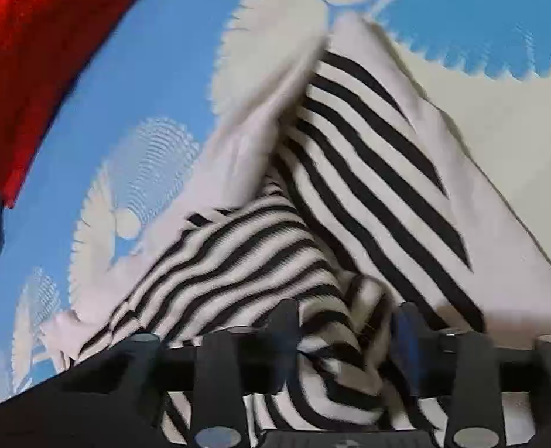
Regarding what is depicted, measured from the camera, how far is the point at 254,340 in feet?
0.32

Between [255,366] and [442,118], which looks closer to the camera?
[255,366]

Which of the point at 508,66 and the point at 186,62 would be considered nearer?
the point at 508,66

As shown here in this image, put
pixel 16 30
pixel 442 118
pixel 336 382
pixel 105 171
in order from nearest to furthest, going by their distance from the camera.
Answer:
pixel 336 382 < pixel 442 118 < pixel 105 171 < pixel 16 30

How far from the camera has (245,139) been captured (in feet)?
0.79

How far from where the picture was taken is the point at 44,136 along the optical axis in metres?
0.75

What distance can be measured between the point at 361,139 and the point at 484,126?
0.06m

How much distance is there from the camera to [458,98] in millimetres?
205

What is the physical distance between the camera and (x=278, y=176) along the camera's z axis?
0.25 m

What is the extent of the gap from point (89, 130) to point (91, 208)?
14.5 centimetres

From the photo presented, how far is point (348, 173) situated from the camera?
218mm

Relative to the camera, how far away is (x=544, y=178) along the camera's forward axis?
0.17 m

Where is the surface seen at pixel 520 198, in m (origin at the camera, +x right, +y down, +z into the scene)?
(0.106, -0.011, 0.170)

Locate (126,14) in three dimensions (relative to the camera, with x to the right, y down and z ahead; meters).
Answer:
(-0.255, -0.332, 0.626)

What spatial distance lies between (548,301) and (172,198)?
0.974 feet

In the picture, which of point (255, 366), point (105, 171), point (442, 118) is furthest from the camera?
point (105, 171)

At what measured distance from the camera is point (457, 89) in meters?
0.21

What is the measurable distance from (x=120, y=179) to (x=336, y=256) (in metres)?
0.32

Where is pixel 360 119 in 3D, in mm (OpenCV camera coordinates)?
(44, -55, 221)

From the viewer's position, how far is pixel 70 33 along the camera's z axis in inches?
24.75

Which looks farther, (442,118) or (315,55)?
(315,55)

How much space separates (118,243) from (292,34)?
25.4 cm

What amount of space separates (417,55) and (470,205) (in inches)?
4.01
